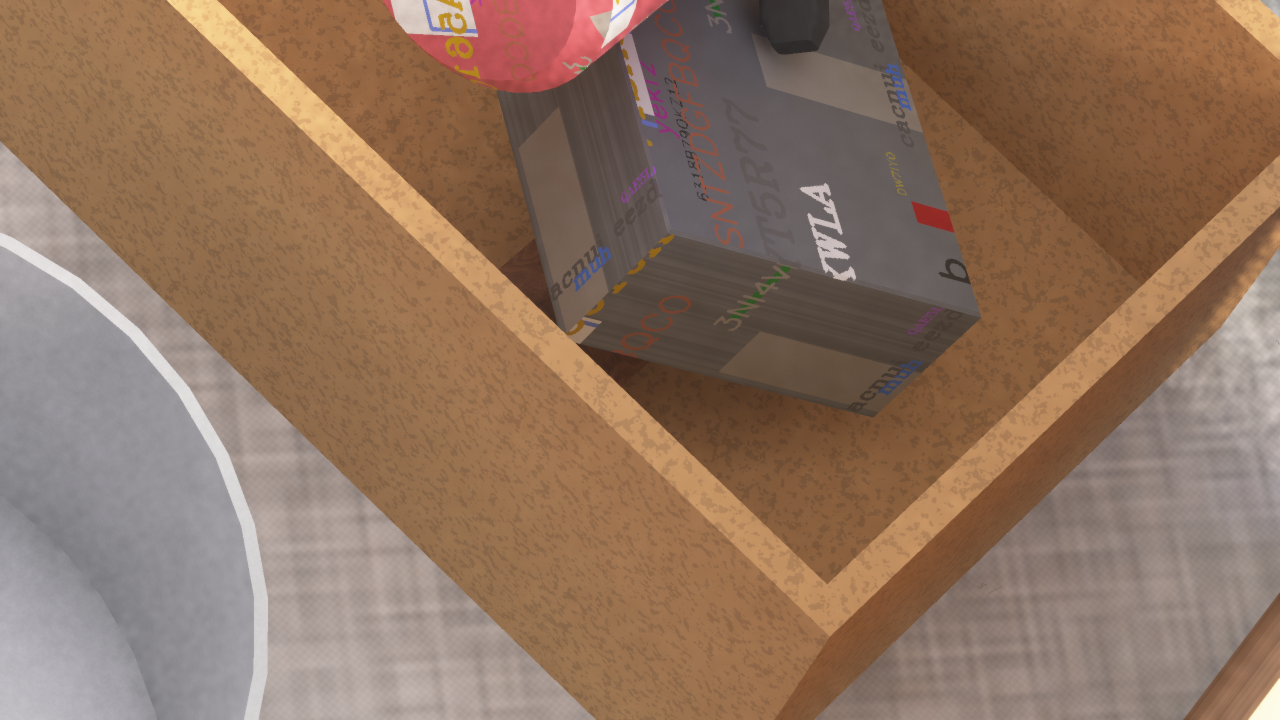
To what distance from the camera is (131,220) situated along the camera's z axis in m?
1.311

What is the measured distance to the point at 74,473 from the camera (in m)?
1.257

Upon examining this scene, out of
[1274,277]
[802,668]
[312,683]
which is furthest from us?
[1274,277]

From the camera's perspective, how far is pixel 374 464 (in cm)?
130.1

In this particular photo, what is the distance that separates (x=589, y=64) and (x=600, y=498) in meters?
0.098

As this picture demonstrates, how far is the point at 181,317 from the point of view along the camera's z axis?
1.326m

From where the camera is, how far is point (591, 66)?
1284 millimetres

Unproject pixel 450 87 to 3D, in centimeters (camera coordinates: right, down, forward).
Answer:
(-4.8, -6.8, 136.6)

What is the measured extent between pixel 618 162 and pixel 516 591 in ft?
0.349

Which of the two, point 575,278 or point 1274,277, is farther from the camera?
point 1274,277

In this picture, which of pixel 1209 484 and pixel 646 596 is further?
pixel 1209 484

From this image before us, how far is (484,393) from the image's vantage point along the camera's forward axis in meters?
1.237

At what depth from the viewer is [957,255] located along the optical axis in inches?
51.60

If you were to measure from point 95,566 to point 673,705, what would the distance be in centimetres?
14.0

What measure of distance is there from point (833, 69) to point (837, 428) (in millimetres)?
91

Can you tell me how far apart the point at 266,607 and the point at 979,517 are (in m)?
0.182

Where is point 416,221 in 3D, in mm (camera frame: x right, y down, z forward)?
(-50, -31, 1214)

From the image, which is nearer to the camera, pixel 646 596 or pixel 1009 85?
pixel 646 596

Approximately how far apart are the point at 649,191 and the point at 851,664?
124 millimetres

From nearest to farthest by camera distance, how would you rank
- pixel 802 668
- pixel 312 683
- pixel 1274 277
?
pixel 802 668, pixel 312 683, pixel 1274 277

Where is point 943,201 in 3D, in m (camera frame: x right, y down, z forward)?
(0.074, -0.038, 1.321)

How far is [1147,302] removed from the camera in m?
1.247

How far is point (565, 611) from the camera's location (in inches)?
50.35
